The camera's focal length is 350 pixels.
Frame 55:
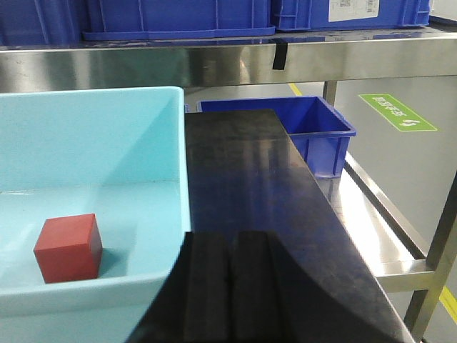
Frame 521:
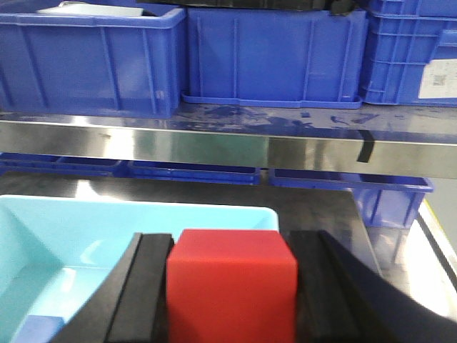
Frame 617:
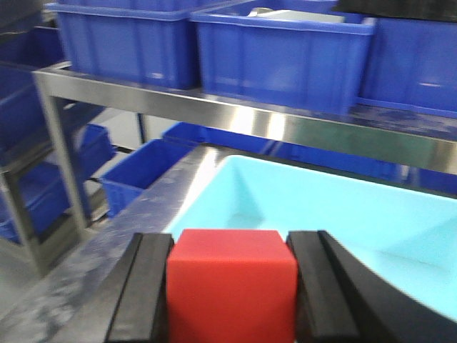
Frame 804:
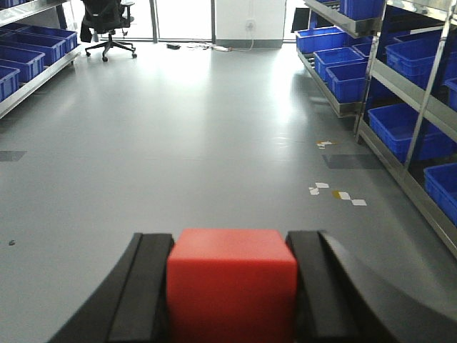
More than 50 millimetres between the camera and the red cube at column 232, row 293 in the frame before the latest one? yes
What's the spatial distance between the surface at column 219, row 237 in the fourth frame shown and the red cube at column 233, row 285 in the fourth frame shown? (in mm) about 15 millimetres
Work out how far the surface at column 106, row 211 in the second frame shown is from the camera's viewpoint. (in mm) about 405 millimetres
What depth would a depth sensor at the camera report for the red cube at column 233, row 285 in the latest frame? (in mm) about 90 millimetres
